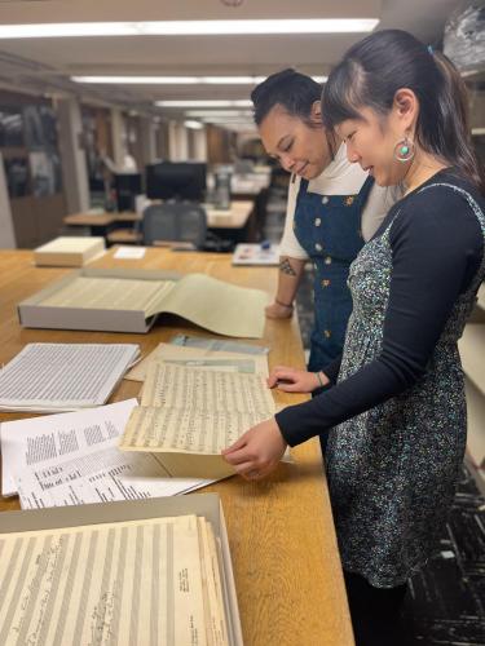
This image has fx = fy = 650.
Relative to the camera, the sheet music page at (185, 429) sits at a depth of 1.37 m.
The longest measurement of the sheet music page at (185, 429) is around 0.31 m.
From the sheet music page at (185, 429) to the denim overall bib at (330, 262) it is 0.83 m.
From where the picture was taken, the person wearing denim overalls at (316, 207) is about 1.97 m away.
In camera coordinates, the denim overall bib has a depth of 1.98 m.
